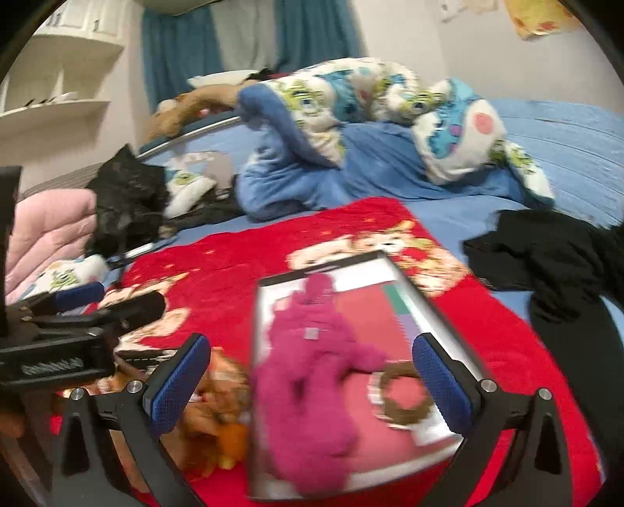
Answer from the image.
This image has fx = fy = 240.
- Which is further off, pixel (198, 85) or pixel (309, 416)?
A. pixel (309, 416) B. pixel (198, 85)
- B
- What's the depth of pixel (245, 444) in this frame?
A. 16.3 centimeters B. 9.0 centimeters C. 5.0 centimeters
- A
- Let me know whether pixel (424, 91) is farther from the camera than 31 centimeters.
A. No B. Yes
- B
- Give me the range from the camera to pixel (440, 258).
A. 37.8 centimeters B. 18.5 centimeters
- A
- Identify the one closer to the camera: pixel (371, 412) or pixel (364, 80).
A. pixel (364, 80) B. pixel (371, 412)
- B
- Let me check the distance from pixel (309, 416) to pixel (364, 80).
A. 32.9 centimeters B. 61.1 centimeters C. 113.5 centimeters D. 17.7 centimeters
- C
